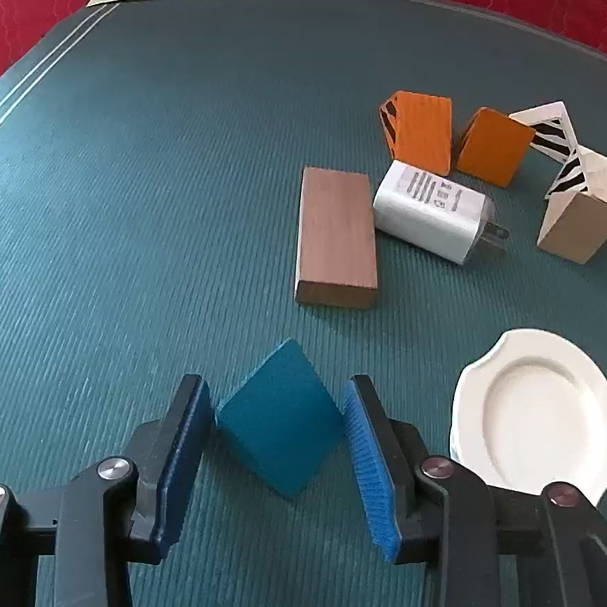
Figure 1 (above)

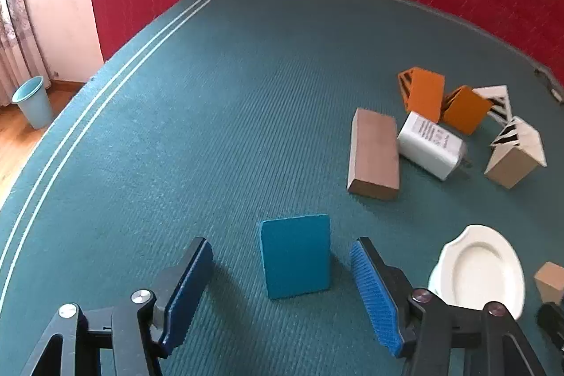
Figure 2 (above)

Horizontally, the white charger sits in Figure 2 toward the right.
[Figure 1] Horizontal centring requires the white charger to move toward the left.
